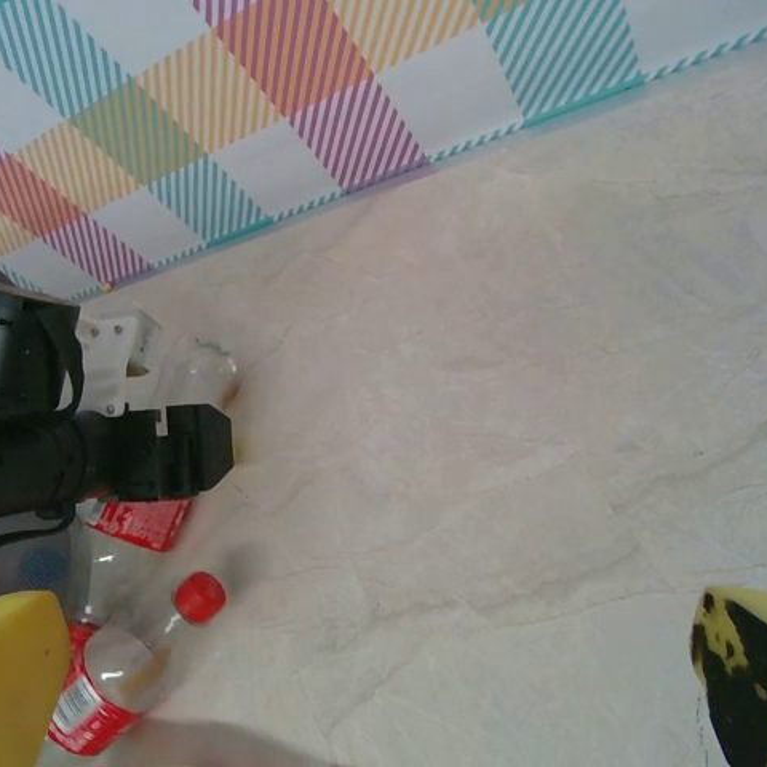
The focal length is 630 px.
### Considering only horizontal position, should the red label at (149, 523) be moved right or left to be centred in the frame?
Right

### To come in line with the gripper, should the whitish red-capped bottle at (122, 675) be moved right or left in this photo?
Right

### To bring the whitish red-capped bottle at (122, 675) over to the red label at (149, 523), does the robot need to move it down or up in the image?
Up

